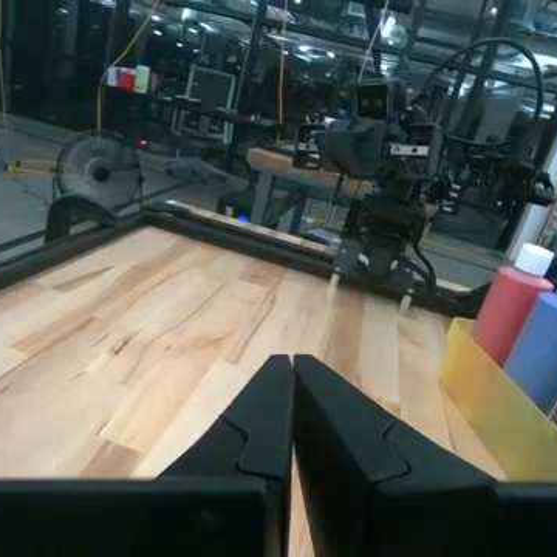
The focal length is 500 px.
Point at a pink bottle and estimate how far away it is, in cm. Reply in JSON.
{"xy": [520, 283], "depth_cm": 45.0}
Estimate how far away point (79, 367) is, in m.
0.410
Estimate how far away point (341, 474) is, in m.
0.072
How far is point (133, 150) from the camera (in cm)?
337.4
